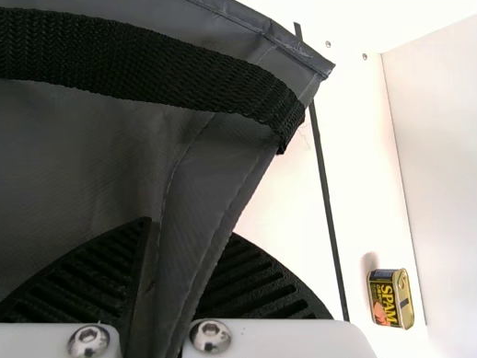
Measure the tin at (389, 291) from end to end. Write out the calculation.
Physical span: about 9.6 cm
Edges: (386, 268), (394, 327)
Apparent span = sqrt((394 - 386)^2 + (327 - 268)^2) = 60 px
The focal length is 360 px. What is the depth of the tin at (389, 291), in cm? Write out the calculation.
Depth = focal length * physical span / apparent span = 360 * 9.6 / 60 = 57.6 cm
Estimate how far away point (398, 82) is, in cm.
74.1
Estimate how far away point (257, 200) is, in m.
0.47
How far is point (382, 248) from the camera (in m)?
0.67
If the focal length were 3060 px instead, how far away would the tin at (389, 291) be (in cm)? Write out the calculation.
Depth = focal length * physical span / apparent span = 3060 * 9.6 / 60 = 489.6 cm
